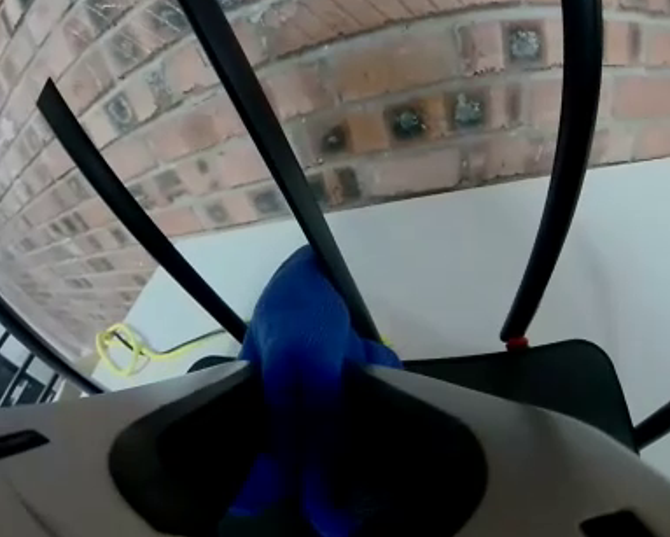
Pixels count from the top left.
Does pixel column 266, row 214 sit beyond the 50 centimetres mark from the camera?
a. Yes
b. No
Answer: b
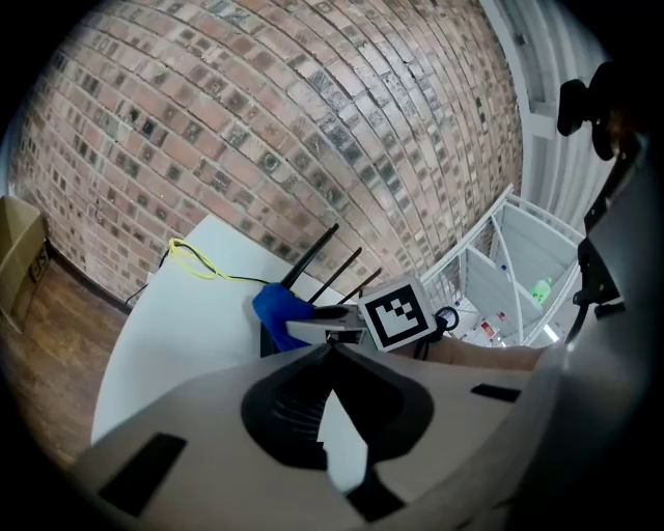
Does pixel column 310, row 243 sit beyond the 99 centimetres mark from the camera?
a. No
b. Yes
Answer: a
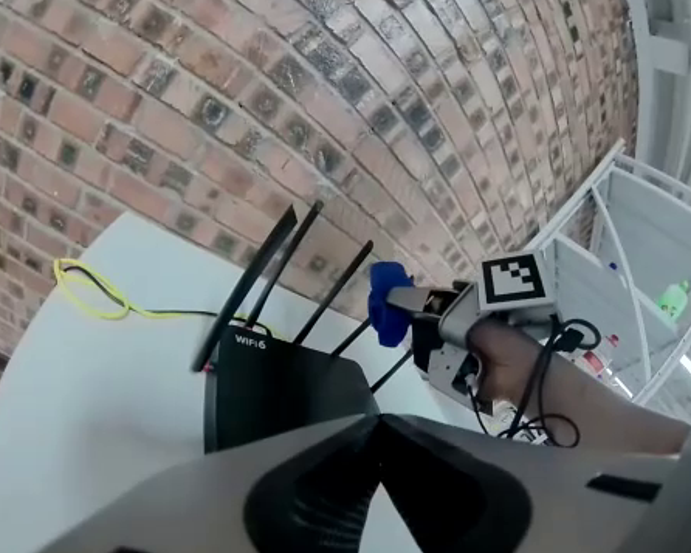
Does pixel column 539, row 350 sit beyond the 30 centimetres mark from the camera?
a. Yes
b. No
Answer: b
